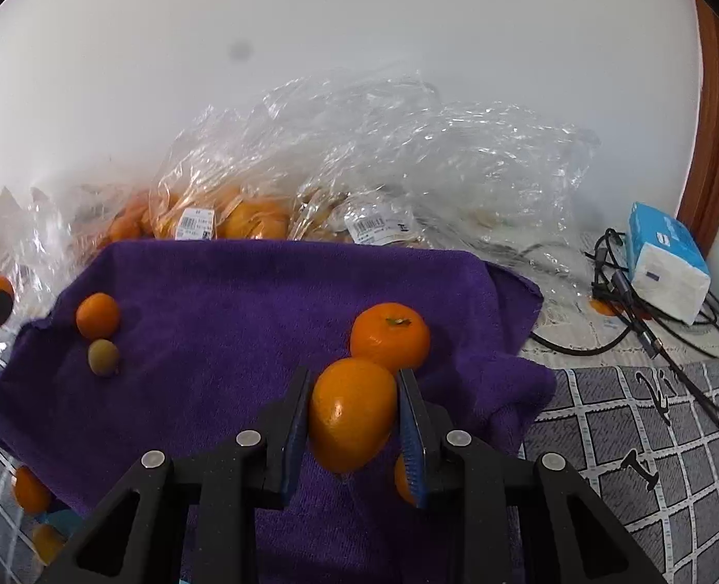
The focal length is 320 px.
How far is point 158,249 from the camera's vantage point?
23.5cm

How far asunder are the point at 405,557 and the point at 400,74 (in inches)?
14.82

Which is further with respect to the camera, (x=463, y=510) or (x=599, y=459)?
(x=599, y=459)

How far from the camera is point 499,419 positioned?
116 millimetres

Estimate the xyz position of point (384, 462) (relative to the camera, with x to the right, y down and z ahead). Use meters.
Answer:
(0.012, 0.078, 0.131)

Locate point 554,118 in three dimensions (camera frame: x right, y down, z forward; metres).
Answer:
(0.218, -0.194, 0.268)

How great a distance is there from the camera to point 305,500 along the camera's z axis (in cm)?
11.9

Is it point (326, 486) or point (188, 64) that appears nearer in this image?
point (326, 486)

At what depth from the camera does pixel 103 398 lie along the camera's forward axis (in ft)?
0.495

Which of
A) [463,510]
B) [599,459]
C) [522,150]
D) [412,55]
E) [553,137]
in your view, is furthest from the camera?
[412,55]

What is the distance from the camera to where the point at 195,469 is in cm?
6.3

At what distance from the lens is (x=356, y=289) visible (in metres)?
0.217

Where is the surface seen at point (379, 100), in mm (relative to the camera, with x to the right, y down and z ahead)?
(20, -188, 273)

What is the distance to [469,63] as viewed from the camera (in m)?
0.253

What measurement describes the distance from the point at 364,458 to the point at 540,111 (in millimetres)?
364

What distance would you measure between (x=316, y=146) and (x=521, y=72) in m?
0.236

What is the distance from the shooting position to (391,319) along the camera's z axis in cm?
15.9

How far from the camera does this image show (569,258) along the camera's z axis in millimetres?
241

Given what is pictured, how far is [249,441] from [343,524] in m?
0.075

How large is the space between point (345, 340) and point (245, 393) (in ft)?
0.223

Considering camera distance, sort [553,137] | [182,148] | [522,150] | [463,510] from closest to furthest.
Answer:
[463,510]
[553,137]
[522,150]
[182,148]

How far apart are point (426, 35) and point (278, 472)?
0.361 m

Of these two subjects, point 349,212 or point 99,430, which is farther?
point 349,212
